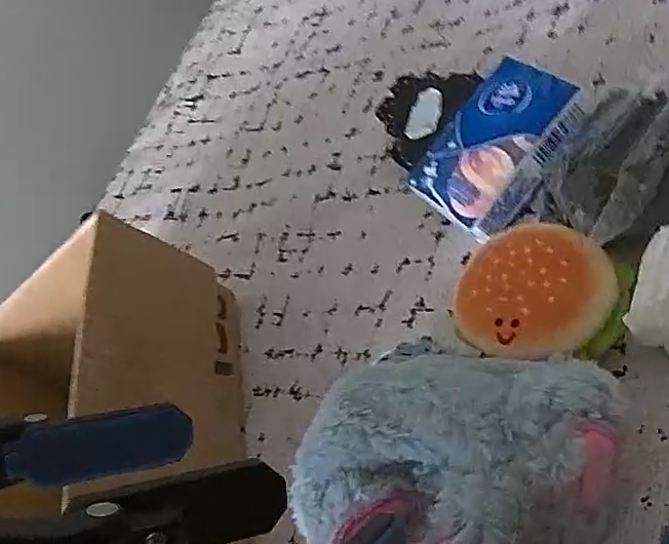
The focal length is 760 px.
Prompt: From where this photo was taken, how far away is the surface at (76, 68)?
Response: 60.8in.

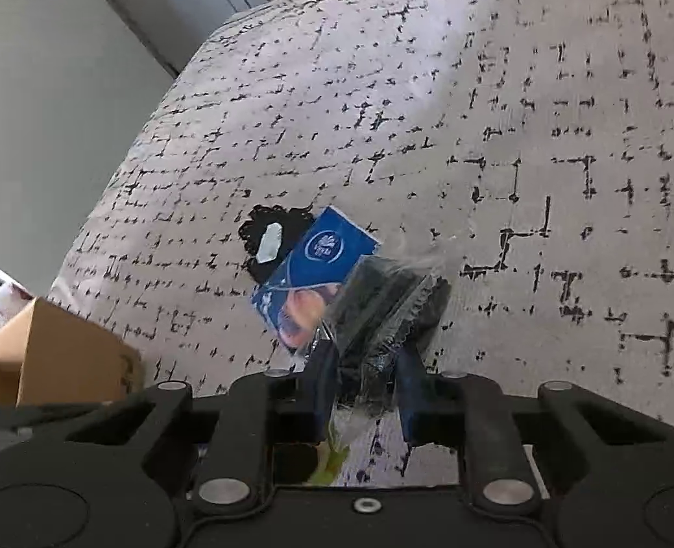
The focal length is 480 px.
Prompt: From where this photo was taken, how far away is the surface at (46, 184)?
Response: 50.2in.

